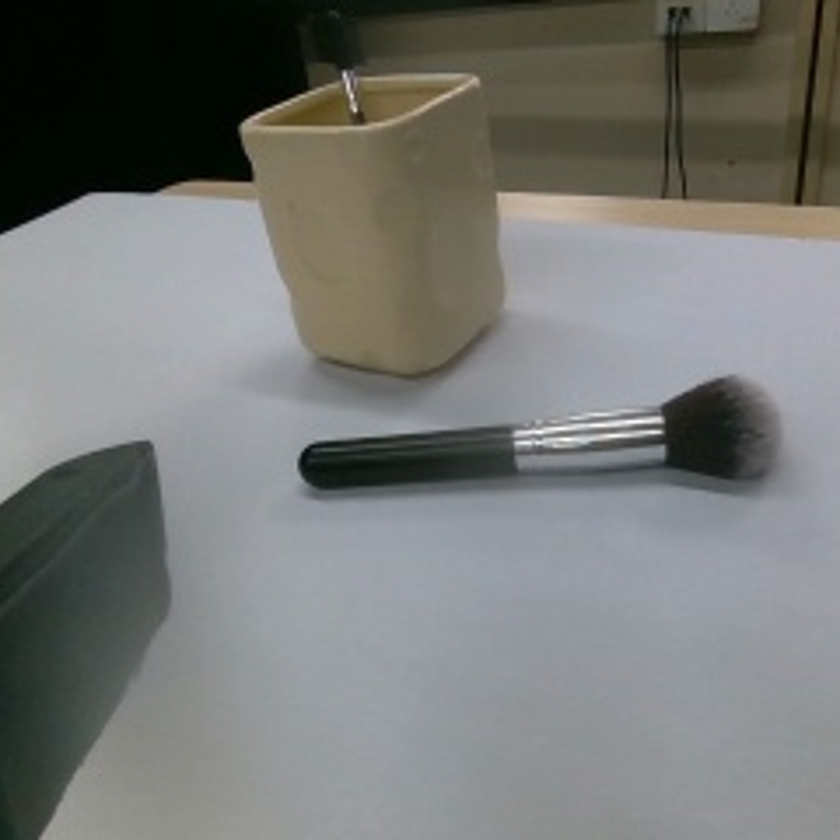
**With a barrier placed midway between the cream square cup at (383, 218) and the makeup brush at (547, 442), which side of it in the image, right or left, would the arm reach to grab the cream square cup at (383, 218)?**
left

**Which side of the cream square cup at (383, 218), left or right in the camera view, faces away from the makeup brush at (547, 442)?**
left

